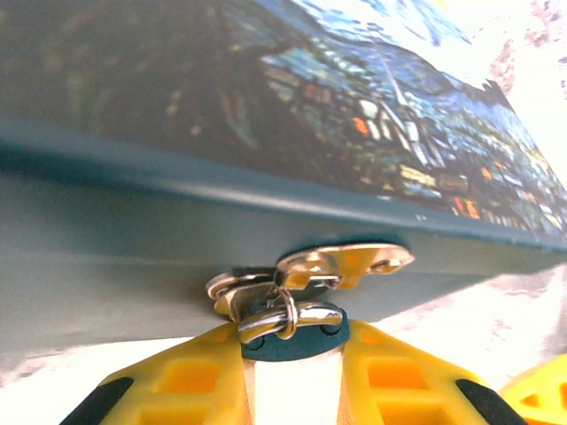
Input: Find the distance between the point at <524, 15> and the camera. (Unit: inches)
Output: The point at <524, 15> sits about 15.9 inches away.
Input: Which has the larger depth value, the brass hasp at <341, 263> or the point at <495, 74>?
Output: The point at <495, 74> is further.
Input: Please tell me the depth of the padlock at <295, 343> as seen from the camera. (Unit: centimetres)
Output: Depth: 7.7 centimetres.
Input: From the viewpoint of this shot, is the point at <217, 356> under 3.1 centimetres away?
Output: no
